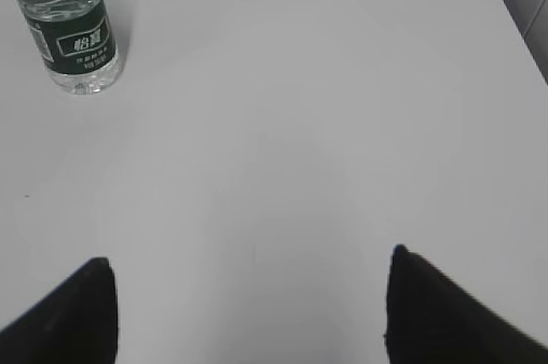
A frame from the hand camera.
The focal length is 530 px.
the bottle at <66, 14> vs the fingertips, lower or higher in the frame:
higher
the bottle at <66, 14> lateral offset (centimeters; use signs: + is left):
+12.7
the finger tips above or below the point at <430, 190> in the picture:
below
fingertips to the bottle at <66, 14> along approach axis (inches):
11.6
